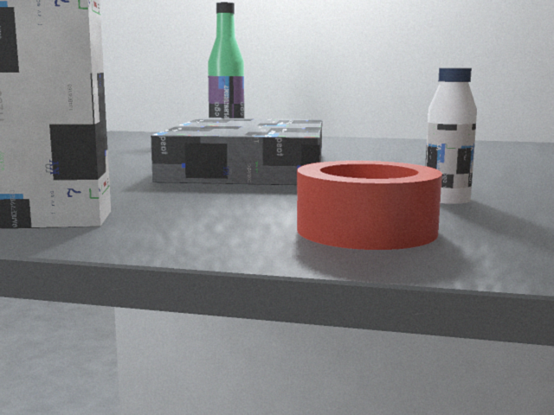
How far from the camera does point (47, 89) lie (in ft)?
1.57

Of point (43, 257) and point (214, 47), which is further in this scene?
point (214, 47)

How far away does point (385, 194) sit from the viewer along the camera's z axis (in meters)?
0.44

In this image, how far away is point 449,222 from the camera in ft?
1.73

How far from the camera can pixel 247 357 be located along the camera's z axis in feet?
4.44

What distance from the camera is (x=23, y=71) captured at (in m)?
0.47

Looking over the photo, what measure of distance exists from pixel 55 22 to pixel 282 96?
774mm

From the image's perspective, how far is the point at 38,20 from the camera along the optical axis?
46.9cm

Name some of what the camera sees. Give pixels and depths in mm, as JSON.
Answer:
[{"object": "bottle", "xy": [453, 134], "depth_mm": 589}, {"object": "box", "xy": [235, 150], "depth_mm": 692}]

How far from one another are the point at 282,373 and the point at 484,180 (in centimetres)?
75.6

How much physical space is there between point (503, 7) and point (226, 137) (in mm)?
672

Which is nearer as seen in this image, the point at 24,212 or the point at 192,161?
the point at 24,212

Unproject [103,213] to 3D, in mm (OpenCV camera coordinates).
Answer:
(-143, 5, 520)

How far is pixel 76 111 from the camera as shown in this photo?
48.6 centimetres

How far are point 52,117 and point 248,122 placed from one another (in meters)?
0.42

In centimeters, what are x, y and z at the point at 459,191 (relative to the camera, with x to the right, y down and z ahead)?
(17.4, -1.5, 60.1)

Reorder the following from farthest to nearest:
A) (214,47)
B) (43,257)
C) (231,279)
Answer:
(214,47) → (43,257) → (231,279)

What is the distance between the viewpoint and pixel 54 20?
47.0 cm
